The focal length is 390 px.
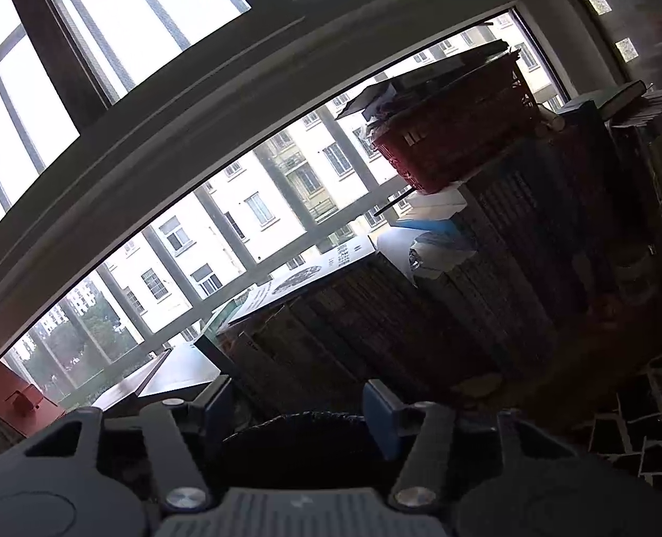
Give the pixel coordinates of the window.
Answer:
(43, 85)

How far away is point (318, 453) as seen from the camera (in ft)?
1.03

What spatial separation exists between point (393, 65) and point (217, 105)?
0.26 m

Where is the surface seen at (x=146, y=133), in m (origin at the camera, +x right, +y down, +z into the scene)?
(-0.240, -0.183, 0.461)

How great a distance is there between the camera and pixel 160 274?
2.086ft

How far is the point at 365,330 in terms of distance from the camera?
17.04 inches

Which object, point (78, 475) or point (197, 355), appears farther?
point (197, 355)

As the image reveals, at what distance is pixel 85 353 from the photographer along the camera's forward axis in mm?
652

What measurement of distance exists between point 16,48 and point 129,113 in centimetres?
48.1

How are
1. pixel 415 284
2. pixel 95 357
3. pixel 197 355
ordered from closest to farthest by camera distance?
pixel 415 284 < pixel 197 355 < pixel 95 357

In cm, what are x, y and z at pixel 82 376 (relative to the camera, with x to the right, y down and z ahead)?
(-49.7, 21.2, 66.0)

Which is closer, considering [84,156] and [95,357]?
[84,156]

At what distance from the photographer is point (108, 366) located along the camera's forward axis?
25.95 inches

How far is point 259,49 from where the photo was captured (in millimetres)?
452

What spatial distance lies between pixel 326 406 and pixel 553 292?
297 mm

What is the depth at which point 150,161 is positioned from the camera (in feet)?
1.62

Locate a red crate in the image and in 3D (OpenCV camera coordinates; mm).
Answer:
(456,128), at (137, -153, 397)

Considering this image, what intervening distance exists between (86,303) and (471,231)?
0.66 meters

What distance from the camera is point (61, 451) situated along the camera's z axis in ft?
0.21
